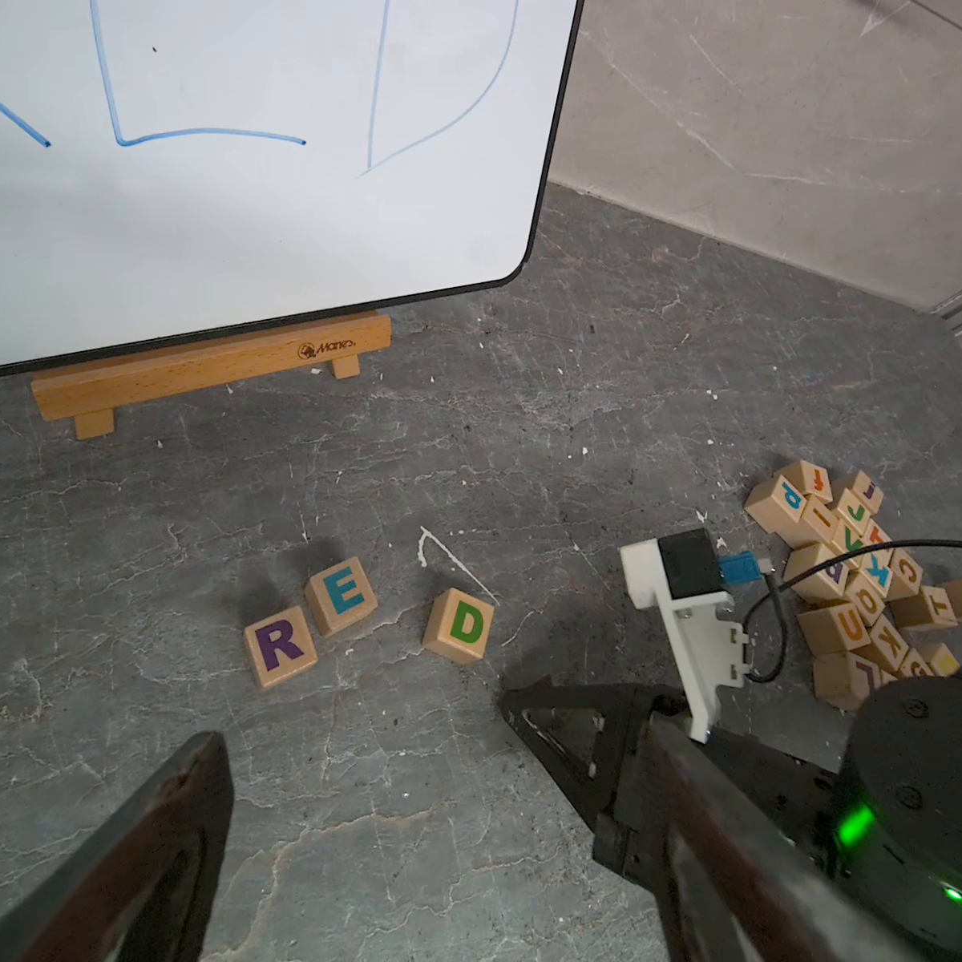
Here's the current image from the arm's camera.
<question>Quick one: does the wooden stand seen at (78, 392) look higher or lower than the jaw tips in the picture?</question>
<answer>Higher.</answer>
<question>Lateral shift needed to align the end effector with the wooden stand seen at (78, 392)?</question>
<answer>172 millimeters to the left.</answer>
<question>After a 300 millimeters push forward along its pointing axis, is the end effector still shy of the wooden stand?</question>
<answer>No.</answer>
